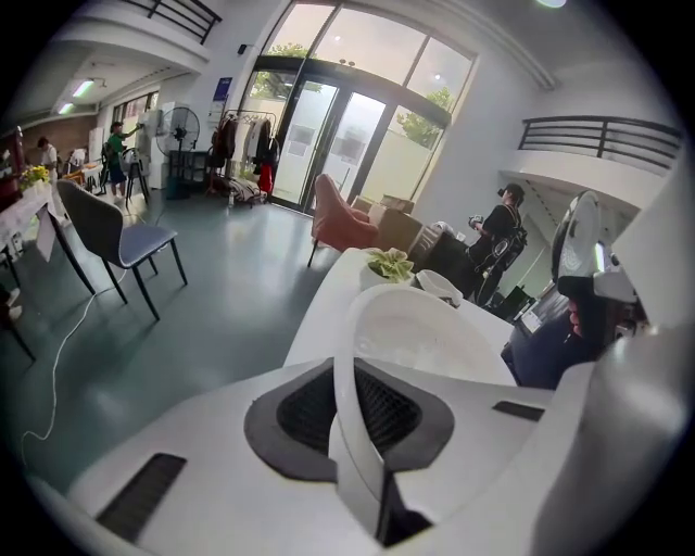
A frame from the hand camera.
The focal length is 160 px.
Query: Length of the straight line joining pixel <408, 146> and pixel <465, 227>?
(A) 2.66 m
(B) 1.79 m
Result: B
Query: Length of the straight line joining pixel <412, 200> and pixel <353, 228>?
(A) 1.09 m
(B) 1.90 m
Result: B
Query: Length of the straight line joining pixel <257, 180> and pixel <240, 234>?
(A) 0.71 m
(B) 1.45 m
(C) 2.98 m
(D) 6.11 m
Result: B
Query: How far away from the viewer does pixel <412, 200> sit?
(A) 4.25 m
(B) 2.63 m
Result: B
